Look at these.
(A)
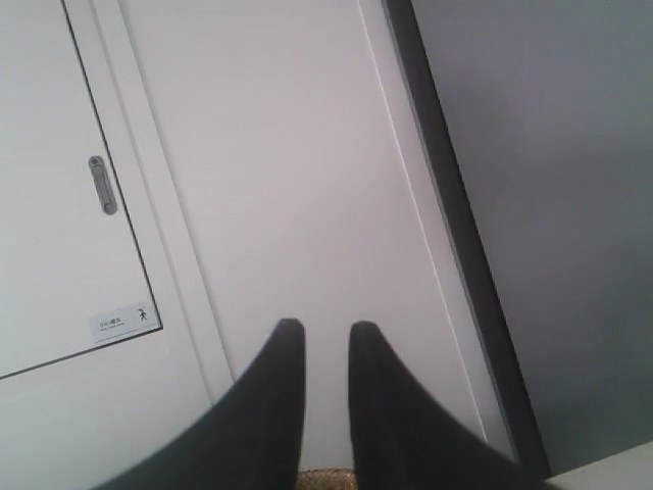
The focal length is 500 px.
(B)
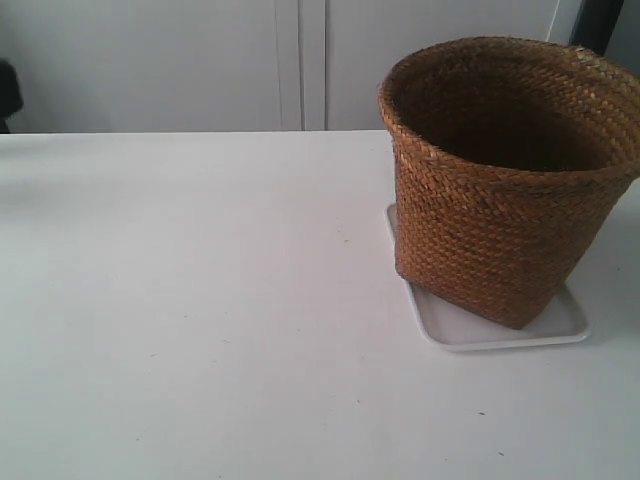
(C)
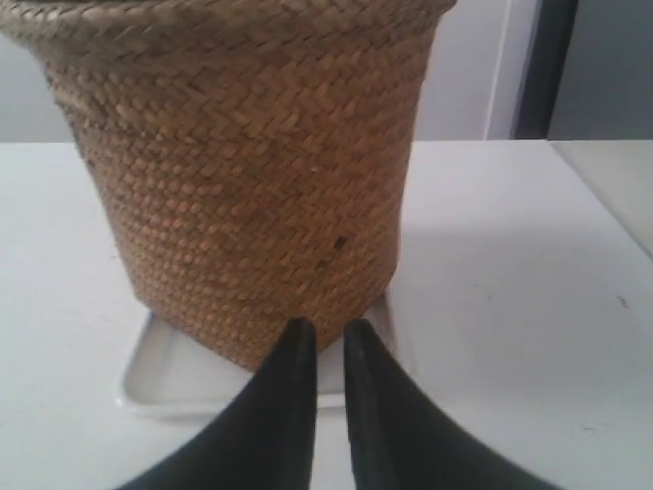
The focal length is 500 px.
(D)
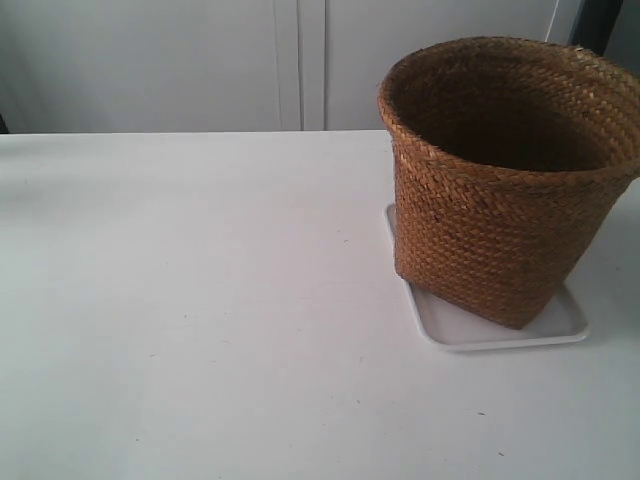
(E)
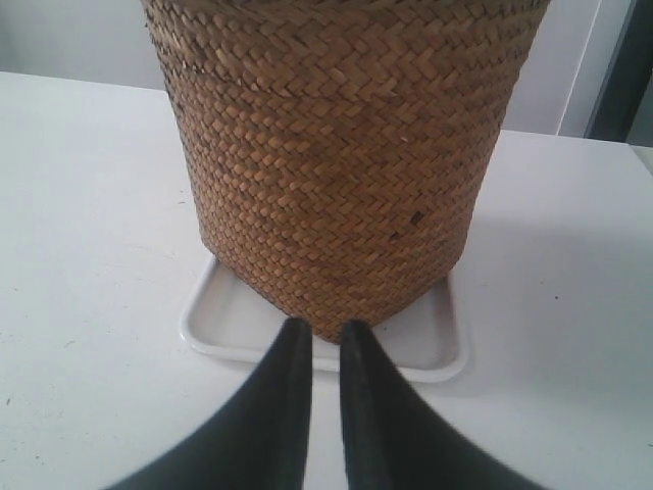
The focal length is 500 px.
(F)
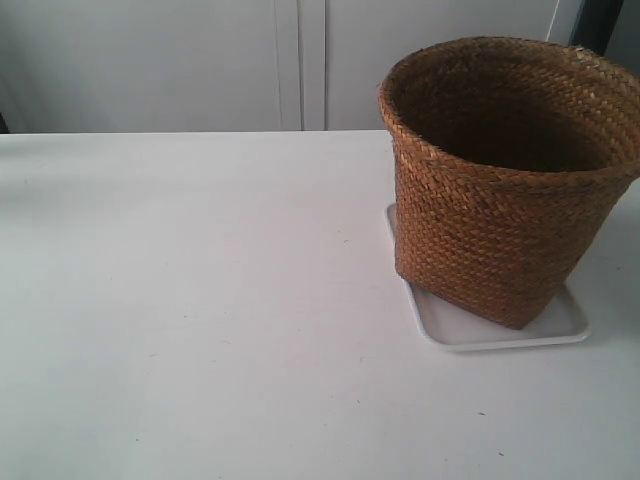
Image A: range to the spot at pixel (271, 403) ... 3.2 inches.
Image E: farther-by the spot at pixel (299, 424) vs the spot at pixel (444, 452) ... 0.9 inches.
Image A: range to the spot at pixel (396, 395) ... 3.3 inches.
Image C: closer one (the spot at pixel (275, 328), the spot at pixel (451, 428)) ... The spot at pixel (451, 428).
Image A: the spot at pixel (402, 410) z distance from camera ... 3.1 inches.
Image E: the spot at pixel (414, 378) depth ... 11.6 inches.
